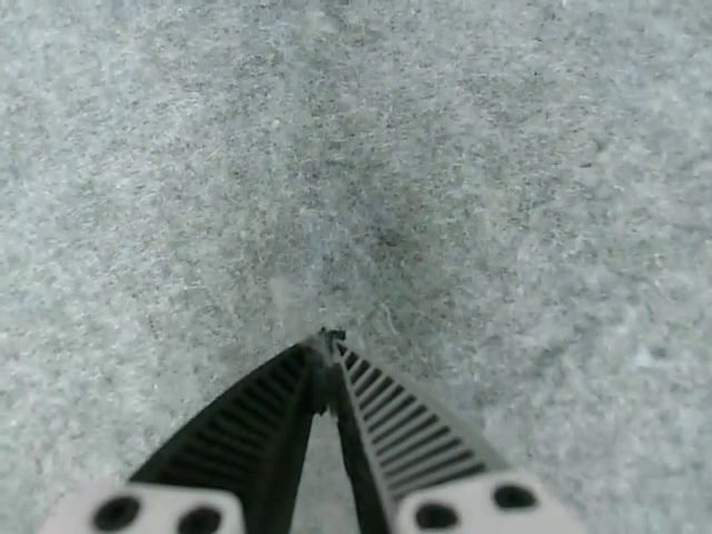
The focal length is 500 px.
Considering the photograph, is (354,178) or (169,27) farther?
(169,27)

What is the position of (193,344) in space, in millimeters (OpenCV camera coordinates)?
(-50, 23, 154)

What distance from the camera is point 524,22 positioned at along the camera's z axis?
6.83 inches

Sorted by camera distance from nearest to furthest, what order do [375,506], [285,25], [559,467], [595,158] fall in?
[375,506], [559,467], [595,158], [285,25]

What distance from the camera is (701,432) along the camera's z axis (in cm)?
13.6

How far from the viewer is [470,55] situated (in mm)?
174

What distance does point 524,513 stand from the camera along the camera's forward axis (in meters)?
0.071

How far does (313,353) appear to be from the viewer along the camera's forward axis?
0.121 metres

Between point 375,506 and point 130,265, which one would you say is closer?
point 375,506

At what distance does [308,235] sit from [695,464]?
0.127 m

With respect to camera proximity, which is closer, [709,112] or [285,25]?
[709,112]

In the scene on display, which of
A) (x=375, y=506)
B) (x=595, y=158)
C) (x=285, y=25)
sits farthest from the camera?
(x=285, y=25)

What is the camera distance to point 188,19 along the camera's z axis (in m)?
0.190

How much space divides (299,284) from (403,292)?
32 mm

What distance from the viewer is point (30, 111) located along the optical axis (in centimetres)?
18.3

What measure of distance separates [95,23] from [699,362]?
0.235m

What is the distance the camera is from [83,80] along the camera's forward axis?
0.185 meters

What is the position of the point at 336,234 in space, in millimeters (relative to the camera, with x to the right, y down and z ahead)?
(-6, -11, 161)

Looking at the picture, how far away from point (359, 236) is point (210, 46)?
0.094m

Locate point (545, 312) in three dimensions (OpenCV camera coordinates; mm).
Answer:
(55, 13, 148)

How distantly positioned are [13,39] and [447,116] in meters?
0.170

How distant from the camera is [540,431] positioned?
0.139m

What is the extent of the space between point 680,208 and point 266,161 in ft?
0.430
